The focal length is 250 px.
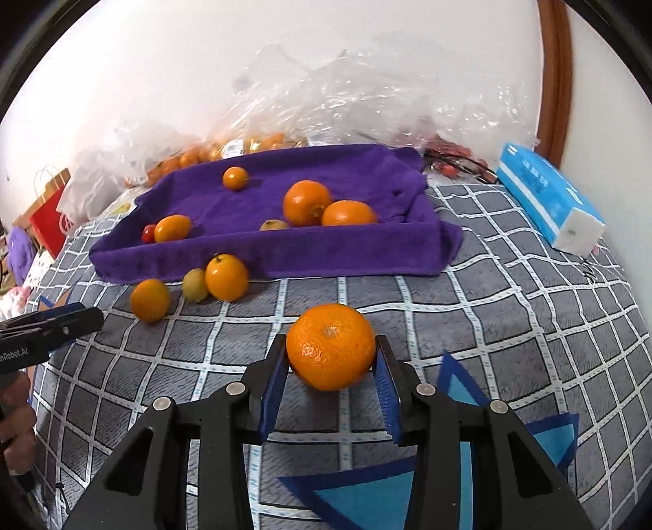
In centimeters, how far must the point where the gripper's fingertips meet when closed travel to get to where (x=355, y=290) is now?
5.3

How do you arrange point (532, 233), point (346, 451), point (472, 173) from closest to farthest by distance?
point (346, 451) < point (532, 233) < point (472, 173)

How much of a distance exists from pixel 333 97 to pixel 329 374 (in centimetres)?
38.2

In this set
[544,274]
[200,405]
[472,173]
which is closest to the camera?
[200,405]

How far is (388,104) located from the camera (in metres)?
0.279

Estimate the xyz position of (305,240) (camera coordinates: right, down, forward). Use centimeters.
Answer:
(-1.7, -2.5, 16.7)

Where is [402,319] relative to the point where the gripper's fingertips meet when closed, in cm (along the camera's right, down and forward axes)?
(4.4, -1.1, 2.0)

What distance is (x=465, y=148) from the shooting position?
32.1cm

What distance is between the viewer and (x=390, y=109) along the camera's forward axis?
0.283 m

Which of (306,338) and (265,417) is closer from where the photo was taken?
(265,417)

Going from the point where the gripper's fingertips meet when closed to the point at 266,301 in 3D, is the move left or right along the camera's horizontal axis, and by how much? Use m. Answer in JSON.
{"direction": "left", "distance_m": 0.046}

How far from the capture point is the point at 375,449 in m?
0.096

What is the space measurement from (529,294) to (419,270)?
0.302 feet

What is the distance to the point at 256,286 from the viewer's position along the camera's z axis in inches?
7.17

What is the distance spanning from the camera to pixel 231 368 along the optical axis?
0.435 ft

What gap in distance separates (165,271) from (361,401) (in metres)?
0.181

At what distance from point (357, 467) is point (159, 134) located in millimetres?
528

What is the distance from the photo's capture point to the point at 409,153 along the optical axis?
311 millimetres

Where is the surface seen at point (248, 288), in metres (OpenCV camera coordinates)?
(-0.062, 0.007, 0.181)

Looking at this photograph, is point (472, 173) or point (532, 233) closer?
point (532, 233)

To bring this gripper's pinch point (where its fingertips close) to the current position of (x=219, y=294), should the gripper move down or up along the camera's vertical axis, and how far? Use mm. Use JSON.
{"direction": "up", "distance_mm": 25}

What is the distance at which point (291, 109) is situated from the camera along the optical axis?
1.179ft

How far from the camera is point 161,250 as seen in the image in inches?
6.63

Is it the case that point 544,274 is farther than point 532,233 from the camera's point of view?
No

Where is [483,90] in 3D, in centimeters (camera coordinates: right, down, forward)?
(30.5, -37.5, 32.5)
